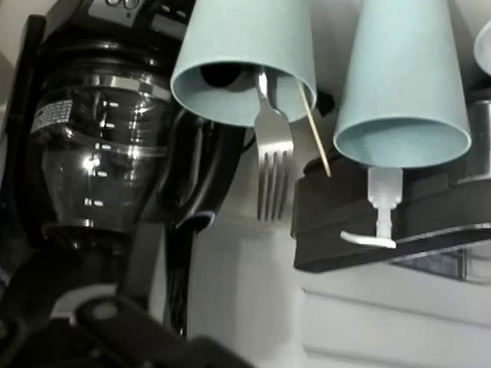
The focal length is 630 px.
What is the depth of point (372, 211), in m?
0.568
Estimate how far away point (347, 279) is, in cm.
81.3
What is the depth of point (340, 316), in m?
0.796
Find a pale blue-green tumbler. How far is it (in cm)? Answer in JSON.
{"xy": [402, 130], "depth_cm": 43.6}
